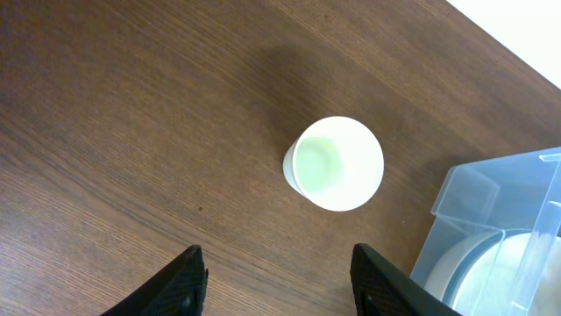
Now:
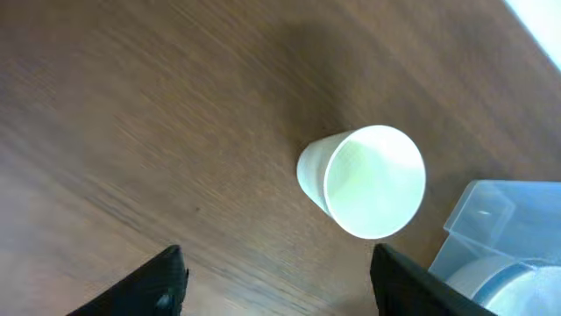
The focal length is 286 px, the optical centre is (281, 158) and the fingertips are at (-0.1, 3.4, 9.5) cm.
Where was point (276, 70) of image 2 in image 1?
[257, 88]
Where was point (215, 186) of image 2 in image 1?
[214, 188]
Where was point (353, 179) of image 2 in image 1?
[332, 169]
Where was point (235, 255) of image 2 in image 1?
[237, 247]
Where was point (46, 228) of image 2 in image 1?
[79, 231]
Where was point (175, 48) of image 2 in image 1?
[174, 80]
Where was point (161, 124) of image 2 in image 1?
[167, 140]
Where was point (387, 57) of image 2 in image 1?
[352, 66]
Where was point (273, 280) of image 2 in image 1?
[274, 269]
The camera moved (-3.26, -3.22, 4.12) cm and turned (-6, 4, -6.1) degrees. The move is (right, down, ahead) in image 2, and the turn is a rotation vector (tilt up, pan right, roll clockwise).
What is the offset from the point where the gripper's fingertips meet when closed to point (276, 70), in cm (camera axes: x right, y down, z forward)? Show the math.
In image 1: (257, 88)
Lens distortion: small
Corrected for the turn = (257, 88) rotated by (6, -4, 6.1) degrees = (245, 51)
Disparity in x = 245 - 276 = -31 px
Pixels from centre = 245 - 281 = -36 px
Depth = (focal length * move right - pixels from centre * move ahead) / disparity = (286 * (-3.26) - (-36) * 4.12) / (-31) = (-932.36 - (-148.32)) / (-31) = -784.04 / (-31) = 25.3 cm
Right of the camera = (x - centre x) * depth / focal length = (276 - 281) * 25.3 / 286 = -0.4 cm
Down from the camera = (y - centre y) * depth / focal length = (70 - 158) * 25.3 / 286 = -7.8 cm
From the fingertips = (right, down, depth) - fingertips = (-0.4, -7.8, 25.3) - (-0.1, 3.4, 9.5) = (-0.3, -11.2, 15.8) cm
If I closed now, would that point be between the fingertips? no
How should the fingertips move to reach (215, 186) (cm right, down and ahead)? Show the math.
In image 1: (214, 188)
Lens distortion: small
Corrected for the turn = (214, 188) rotated by (6, -4, 6.1) degrees = (192, 150)
Disparity in y = 150 - 186 = -36 px
Pixels from centre = 150 - 158 = -8 px
Depth = (focal length * move down - pixels from centre * move ahead) / disparity = (286 * (-3.22) - (-8) * 4.12) / (-36) = (-920.92 - (-32.96)) / (-36) = -887.96 / (-36) = 24.7 cm
Right of the camera = (x - centre x) * depth / focal length = (215 - 281) * 24.7 / 286 = -5.7 cm
Down from the camera = (y - centre y) * depth / focal length = (186 - 158) * 24.7 / 286 = 2.4 cm
From the fingertips = (right, down, depth) - fingertips = (-5.7, 2.4, 24.7) - (-0.1, 3.4, 9.5) = (-5.6, -1.0, 15.2) cm
If I closed now, would that point be between the fingertips? no
